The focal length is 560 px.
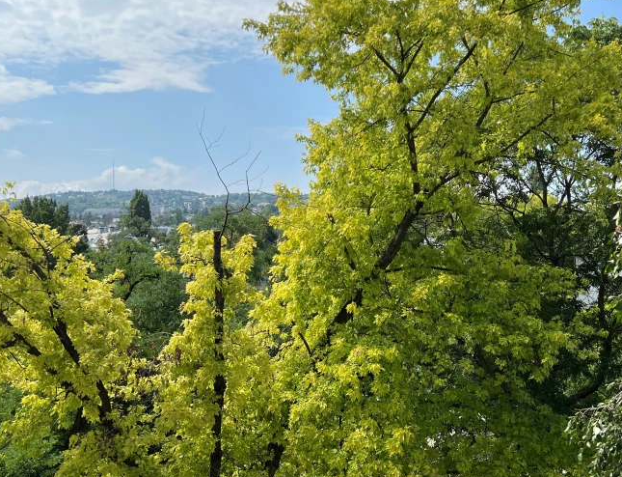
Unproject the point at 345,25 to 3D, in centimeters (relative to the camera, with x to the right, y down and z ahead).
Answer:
(59, -353, 938)

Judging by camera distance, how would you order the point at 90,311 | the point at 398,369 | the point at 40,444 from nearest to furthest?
the point at 90,311 < the point at 398,369 < the point at 40,444

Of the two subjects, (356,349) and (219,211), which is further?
(219,211)

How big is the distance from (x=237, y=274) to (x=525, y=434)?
5370 millimetres

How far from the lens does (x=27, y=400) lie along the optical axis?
8250 mm

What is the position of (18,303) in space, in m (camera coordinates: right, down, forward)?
(-3.38, 0.76, 6.79)

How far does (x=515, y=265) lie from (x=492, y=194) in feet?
10.7

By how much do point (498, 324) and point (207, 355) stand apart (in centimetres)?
480

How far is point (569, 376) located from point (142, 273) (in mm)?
12704

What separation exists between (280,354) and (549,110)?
20.5 feet

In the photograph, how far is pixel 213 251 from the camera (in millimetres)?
7983

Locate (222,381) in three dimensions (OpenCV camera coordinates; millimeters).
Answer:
(-1228, 2006, 7935)

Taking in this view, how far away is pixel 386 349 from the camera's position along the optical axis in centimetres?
804

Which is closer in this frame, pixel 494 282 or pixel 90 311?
pixel 90 311

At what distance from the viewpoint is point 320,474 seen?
8.66 metres

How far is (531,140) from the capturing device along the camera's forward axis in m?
9.68

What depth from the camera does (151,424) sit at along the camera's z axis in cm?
936

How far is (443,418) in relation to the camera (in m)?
9.20

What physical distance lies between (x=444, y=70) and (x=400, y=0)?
136 cm

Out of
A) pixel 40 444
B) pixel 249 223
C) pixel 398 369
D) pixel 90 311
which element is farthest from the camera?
pixel 249 223

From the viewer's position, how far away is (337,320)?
9569 millimetres

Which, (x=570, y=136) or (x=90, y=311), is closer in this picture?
(x=90, y=311)

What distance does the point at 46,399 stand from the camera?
26.9ft
